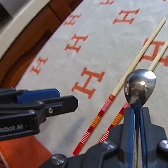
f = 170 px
what is distance of the surface at (9, 158) to the camera
(in centimeters) Just the number. Answer: 27.0
How much distance separates the camera from the small metal spoon near (139, 84)? (in centimeters) Just the number. Answer: 12.8
How far does the camera sit from the surface at (30, 99)? (in centimeters) Just the number. Answer: 20.5
From this vantage point, how far off is the surface at (113, 3)? (in centimeters) Just the number. Answer: 34.8
Work out how far the surface at (37, 159) is from the camera's viewpoint. (in centimeters) Just the number. Answer: 22.8
between the surface at (35, 93) and the surface at (138, 99) which is further from camera Answer: surface at (35, 93)
Camera-to-surface at (163, 46) range? (in centimeters) Just the number. Answer: 19.5
If you measured straight from the small metal spoon near (139, 84) to the surface at (113, 3) with a ruler, what would you get? (in centimeters) Just the number. Answer: 29.0
